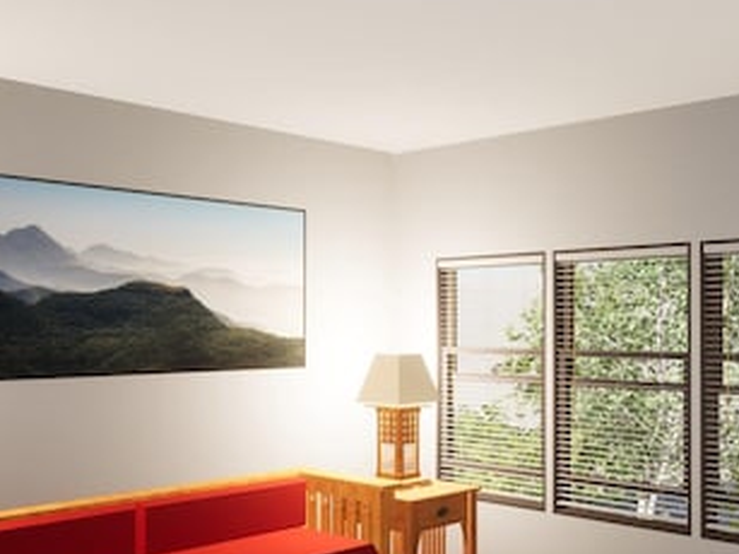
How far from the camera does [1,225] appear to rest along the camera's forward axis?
4613 mm

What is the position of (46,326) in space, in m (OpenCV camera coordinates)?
(-1.49, 0.23, 4.74)

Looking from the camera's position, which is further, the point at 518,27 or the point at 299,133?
the point at 299,133

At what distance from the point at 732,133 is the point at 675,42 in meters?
1.01

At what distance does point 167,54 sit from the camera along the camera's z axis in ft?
13.8

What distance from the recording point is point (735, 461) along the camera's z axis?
462 cm

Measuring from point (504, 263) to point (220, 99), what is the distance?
6.03 ft

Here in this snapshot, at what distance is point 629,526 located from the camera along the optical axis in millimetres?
5007

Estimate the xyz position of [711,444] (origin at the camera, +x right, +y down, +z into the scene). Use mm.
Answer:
(1680, 822, 4703)

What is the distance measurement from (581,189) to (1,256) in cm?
291

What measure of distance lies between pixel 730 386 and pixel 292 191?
2.65 metres

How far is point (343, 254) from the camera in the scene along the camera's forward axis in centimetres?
602

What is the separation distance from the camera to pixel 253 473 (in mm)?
5459

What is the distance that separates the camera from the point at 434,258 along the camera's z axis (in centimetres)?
608

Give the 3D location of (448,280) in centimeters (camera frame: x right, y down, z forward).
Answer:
(49, 2, 604)

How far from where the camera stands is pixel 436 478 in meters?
6.01

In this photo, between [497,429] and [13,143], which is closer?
[13,143]

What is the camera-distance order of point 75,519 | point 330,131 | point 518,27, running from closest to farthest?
point 518,27 < point 75,519 < point 330,131

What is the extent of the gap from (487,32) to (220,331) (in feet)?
7.66

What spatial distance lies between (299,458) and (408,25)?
111 inches

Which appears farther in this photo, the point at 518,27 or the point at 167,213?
the point at 167,213

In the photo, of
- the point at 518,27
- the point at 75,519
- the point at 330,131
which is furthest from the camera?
the point at 330,131

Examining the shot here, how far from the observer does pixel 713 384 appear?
15.4 ft
